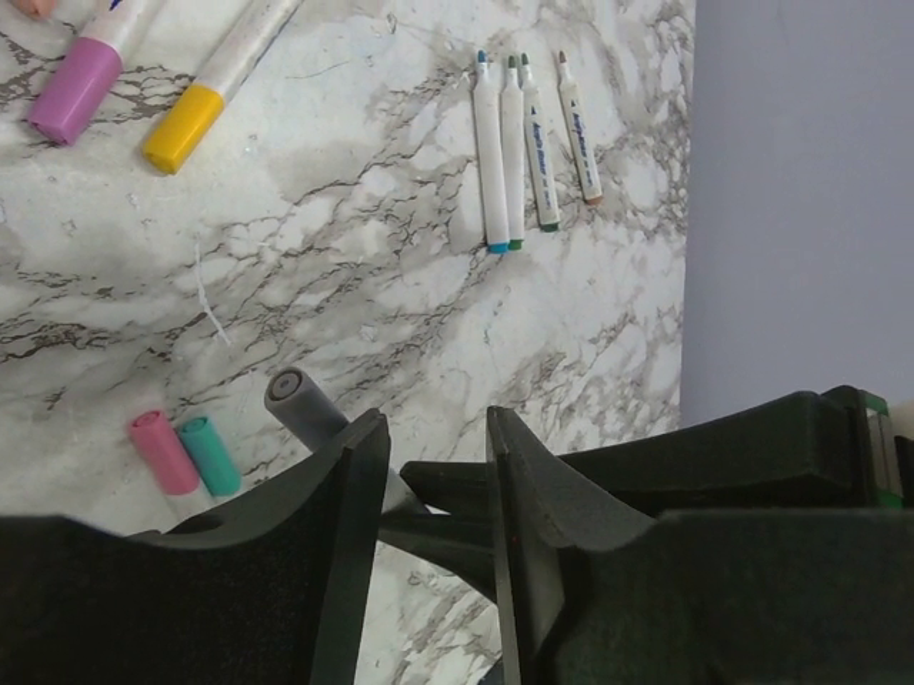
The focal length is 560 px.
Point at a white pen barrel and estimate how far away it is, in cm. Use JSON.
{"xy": [259, 27], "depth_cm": 19.8}
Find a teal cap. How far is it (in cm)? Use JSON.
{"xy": [202, 441], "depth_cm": 20.4}
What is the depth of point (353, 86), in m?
0.25
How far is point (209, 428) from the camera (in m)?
0.21
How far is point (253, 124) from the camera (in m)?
0.21
